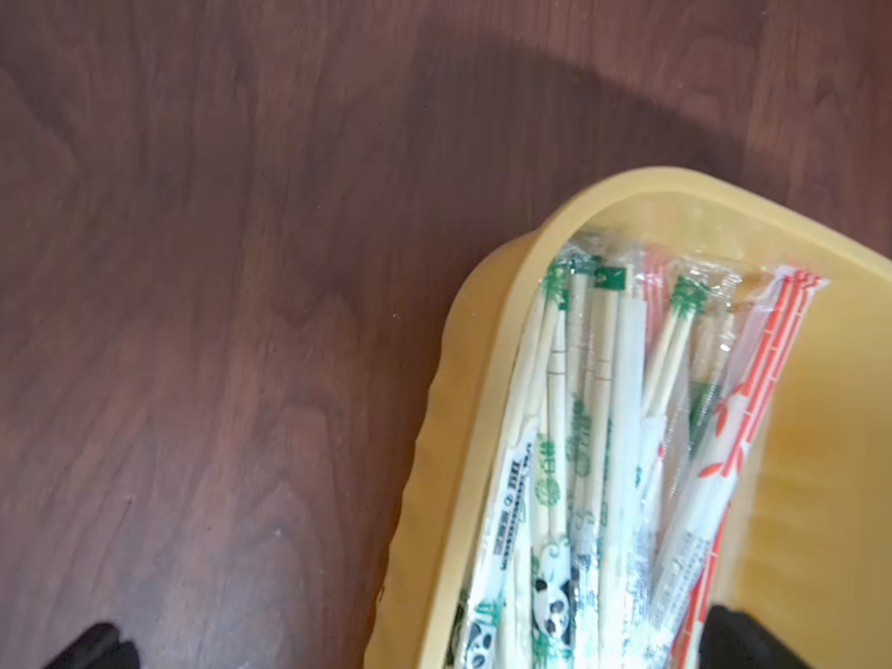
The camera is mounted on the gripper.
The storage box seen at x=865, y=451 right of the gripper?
yes
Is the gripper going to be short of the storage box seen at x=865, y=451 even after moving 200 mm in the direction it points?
no
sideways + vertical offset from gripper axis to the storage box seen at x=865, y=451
right by 151 mm, then down by 53 mm
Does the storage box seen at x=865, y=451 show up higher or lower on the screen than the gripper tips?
higher
